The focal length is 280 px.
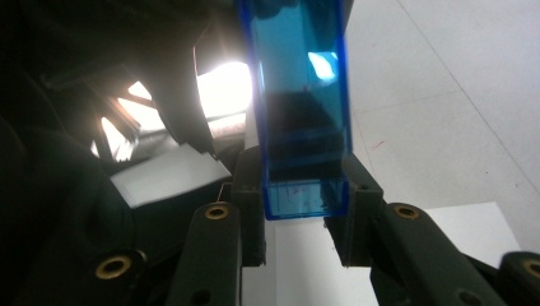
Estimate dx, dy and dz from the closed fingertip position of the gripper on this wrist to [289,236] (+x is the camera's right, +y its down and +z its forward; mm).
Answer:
(6, 55, 92)

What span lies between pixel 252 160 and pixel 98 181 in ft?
0.75

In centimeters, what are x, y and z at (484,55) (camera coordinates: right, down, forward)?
(19.7, -8.9, 25.2)

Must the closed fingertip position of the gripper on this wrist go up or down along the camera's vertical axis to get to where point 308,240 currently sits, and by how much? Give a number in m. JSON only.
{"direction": "down", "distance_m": 0.056}

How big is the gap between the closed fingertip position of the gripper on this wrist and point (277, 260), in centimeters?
11.0

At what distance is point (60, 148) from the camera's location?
0.847 ft

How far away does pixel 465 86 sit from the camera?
0.781 feet

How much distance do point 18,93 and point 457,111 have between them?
394 mm

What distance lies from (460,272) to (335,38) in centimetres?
5.8

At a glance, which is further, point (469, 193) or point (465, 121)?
point (465, 121)

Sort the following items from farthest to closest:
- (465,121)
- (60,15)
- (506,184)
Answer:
(60,15), (465,121), (506,184)

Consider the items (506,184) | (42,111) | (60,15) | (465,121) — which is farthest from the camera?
(42,111)

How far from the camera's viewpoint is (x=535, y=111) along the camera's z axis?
0.677 feet

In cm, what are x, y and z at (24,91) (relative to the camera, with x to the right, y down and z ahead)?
(-23.6, -5.9, 26.5)

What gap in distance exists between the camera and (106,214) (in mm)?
244

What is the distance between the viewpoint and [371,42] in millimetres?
307

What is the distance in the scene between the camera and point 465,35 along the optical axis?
274mm

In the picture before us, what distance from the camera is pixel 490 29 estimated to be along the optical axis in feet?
0.88

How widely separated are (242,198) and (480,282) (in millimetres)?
55

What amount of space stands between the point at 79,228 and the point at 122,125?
121.2cm

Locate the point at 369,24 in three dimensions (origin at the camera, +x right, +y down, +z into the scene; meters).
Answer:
(0.119, -0.151, 0.327)

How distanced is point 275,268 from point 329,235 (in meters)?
0.04

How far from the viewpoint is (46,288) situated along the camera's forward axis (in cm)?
19.4

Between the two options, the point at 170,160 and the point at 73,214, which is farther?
the point at 170,160

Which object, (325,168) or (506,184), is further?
(506,184)

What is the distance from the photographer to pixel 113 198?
0.26 metres

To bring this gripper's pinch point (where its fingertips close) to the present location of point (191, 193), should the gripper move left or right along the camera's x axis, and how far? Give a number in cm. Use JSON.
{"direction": "left", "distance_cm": 8.6}
